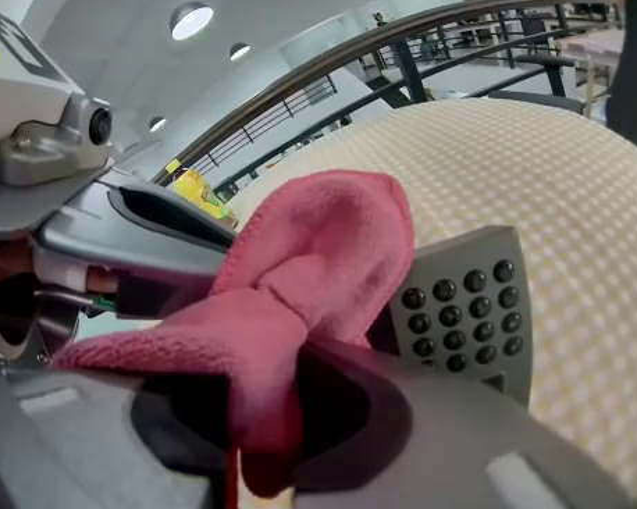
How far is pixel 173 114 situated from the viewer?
14.536 ft

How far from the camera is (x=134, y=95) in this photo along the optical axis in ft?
10.129

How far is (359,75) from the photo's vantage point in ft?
21.380

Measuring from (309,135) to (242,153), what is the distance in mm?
6861

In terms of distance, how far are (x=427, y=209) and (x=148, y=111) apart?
704.5cm

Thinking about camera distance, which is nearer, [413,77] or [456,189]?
[456,189]

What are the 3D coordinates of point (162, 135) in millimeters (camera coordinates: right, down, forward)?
(-4819, -3723, 4804)

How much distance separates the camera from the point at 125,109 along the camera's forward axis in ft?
10.360

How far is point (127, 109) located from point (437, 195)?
6636mm

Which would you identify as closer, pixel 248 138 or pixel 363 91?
pixel 363 91

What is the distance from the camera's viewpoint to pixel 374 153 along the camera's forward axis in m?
0.407

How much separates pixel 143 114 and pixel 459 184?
7.112 m

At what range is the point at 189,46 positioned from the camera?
307.4cm

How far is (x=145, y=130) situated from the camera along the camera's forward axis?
4.016 metres

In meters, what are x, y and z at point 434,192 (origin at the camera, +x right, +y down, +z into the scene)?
(0.155, -0.077, 0.261)

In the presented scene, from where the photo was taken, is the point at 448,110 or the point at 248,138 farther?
the point at 248,138

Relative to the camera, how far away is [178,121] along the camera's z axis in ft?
15.918
